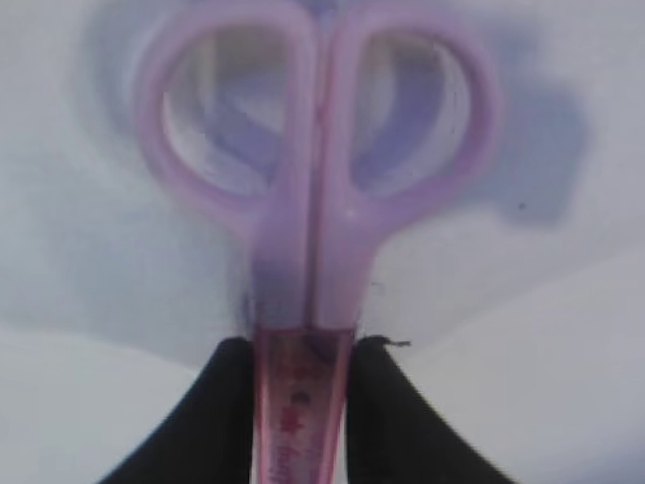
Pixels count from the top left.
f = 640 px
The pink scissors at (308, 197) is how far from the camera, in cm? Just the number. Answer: 10.4
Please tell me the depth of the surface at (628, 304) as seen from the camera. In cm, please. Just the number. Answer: 13.0
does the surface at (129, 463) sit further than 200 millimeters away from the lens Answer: no
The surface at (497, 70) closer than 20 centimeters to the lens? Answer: yes
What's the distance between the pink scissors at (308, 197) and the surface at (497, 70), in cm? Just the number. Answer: 3.5
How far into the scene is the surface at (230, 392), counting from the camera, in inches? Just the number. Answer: 3.8
